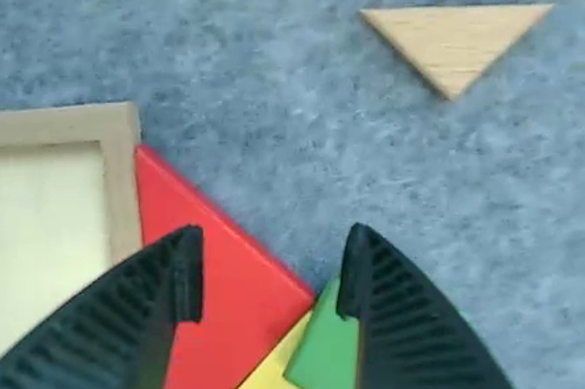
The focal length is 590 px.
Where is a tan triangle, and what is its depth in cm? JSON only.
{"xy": [452, 42], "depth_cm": 15.5}
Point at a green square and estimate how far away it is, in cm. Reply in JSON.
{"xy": [322, 363], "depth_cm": 16.0}
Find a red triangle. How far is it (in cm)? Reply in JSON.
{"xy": [255, 299], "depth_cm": 17.0}
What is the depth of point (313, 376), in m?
0.160
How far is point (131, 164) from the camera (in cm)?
17.0
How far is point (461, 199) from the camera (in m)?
0.167
